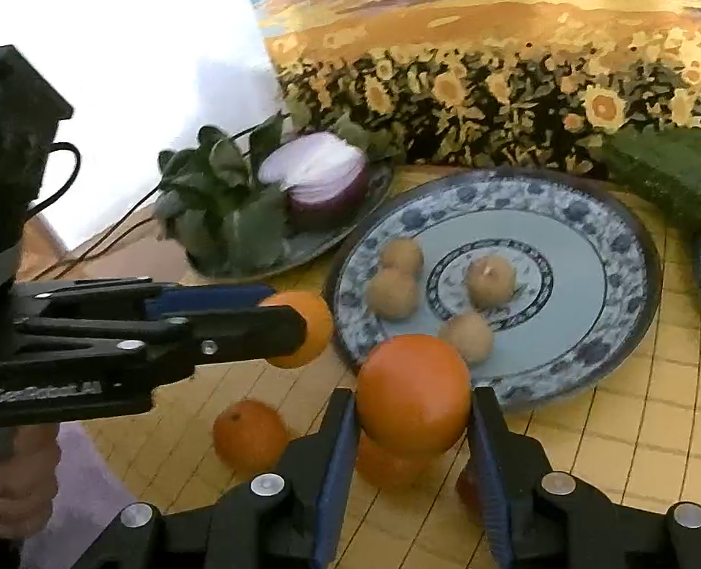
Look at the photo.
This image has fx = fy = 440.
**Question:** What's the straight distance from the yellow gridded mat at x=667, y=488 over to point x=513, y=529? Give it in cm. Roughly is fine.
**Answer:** around 11 centimetres

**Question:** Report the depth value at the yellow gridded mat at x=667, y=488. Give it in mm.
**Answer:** around 122 millimetres

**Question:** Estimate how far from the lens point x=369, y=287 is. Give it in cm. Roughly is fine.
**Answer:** around 23 centimetres

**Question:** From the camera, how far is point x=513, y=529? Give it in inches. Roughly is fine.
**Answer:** around 3 inches

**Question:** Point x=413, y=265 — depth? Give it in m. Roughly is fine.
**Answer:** around 0.23 metres

